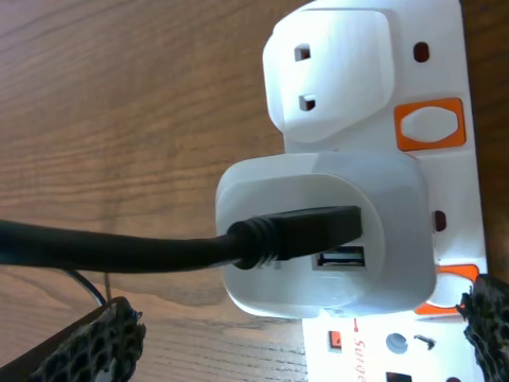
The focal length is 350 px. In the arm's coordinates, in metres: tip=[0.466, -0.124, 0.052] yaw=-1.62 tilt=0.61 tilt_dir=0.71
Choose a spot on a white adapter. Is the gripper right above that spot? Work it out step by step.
White adapter: at (364, 279)
Going straight down, the gripper lands at: (292, 312)
Gap right in the image ≈ 0.020 m
Gap up in the image ≈ 0.011 m
Image right, in the arm's axes = (cos(yaw), sin(yaw)) = (cos(-1.62), sin(-1.62)) = (-0.049, -0.999)
Image up, in the arm's axes = (-sin(yaw), cos(yaw)) = (0.999, -0.049)
Move = gap right * image right + gap up * image up = 0.020 * (-0.049, -0.999) + 0.011 * (0.999, -0.049) = (0.010, -0.021) m
Goal = tip + move = (0.466, -0.124) + (0.010, -0.021) = (0.476, -0.145) m
Distance to move = sqrt(0.010^2 + (-0.021)^2) = 0.023 m
Lined up (within 0.02 m)? 0.023 >= 0.02, so no
